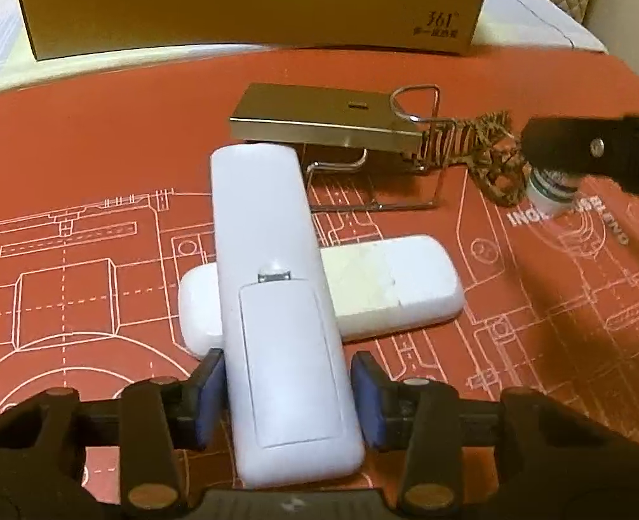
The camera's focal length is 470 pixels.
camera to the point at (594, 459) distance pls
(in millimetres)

The camera is 63 millimetres from the point at (594, 459).

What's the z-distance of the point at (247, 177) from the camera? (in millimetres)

Roughly 185 millimetres.

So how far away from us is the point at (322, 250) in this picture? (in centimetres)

The depth is 18.6 centimetres.

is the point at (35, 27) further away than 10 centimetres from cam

yep

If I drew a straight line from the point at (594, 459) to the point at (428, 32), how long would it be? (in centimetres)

Looks like 32.7 centimetres.

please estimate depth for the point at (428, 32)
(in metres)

The point at (428, 32) sits about 0.319 metres away.

